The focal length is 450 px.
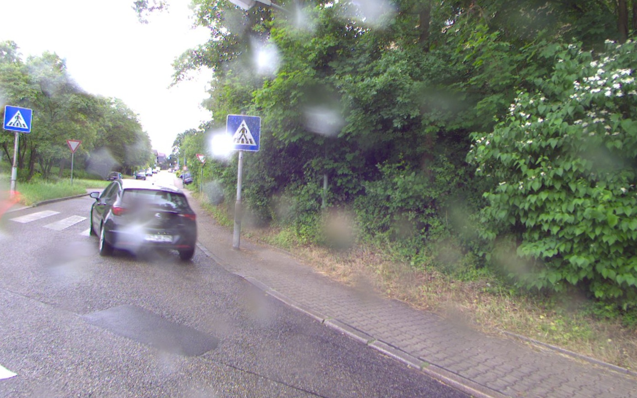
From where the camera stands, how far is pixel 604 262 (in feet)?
19.1

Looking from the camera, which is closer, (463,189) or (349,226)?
(463,189)

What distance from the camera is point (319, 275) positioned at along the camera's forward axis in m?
8.53

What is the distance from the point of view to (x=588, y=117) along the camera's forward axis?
5.83m

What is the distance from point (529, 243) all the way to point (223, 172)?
1121cm

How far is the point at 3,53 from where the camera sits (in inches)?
1479

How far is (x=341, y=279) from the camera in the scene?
27.5ft

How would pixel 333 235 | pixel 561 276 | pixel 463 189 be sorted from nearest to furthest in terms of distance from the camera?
pixel 561 276 → pixel 463 189 → pixel 333 235

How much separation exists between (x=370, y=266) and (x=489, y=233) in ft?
8.36

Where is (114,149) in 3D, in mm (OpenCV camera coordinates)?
(-30269, -7099, 65015)

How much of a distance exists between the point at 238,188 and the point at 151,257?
26.4ft

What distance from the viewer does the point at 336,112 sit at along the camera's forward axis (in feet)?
31.8

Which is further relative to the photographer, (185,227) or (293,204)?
(293,204)

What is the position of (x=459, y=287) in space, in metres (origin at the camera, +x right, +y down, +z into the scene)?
(2.30, 1.40, 7.53)

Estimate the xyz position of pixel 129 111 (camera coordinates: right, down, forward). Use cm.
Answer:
(-2805, -1243, 6504)

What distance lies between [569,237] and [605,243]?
383 mm

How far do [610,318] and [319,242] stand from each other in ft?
20.1

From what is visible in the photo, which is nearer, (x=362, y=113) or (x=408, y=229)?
(x=362, y=113)

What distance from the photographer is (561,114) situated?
19.9 feet

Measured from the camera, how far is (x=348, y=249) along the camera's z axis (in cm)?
1010

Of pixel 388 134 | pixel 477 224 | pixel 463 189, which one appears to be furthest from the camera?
pixel 388 134

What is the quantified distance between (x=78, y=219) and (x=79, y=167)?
5401cm

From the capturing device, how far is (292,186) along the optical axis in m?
12.6
